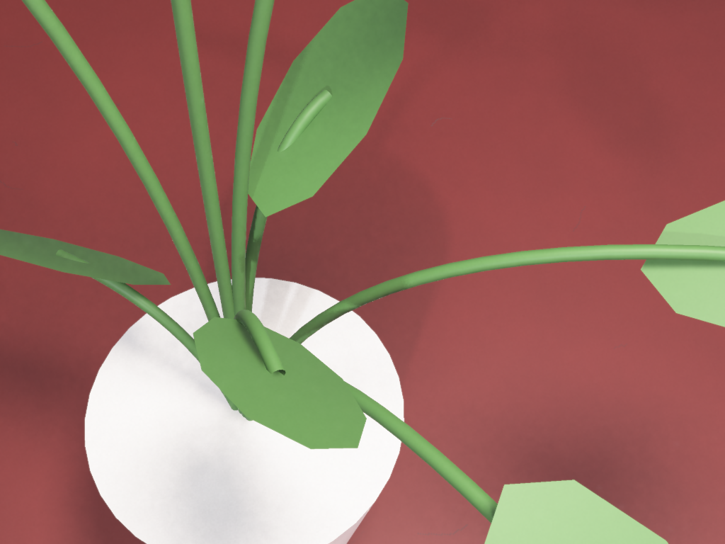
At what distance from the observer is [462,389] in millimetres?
474

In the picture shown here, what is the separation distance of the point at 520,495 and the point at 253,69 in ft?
0.352

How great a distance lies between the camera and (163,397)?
35.3 cm

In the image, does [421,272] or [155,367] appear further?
[155,367]

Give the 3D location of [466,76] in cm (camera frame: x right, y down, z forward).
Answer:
(6.5, -12.2, 59.4)

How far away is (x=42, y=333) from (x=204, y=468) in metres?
0.187

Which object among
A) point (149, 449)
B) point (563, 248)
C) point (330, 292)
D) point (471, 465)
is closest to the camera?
point (563, 248)

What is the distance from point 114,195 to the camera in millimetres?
536

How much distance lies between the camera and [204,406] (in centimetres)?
35.1

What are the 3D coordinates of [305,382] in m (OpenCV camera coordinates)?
(-0.013, 0.026, 0.225)

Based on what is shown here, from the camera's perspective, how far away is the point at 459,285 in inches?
20.02

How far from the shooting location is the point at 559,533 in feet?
0.615

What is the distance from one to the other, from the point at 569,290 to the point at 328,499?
22.5 centimetres

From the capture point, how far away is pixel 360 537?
0.432 m

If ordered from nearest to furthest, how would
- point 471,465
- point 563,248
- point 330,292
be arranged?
point 563,248 → point 471,465 → point 330,292

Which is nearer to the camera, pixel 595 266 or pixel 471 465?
pixel 471 465

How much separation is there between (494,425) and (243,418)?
159 millimetres

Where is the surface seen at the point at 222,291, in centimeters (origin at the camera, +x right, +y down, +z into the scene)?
(-4.1, 0.6, 28.0)

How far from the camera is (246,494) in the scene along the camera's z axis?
333 millimetres

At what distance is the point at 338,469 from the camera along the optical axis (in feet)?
1.112

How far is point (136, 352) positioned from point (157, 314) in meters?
0.053

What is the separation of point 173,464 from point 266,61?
0.326 m

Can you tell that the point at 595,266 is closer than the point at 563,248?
No
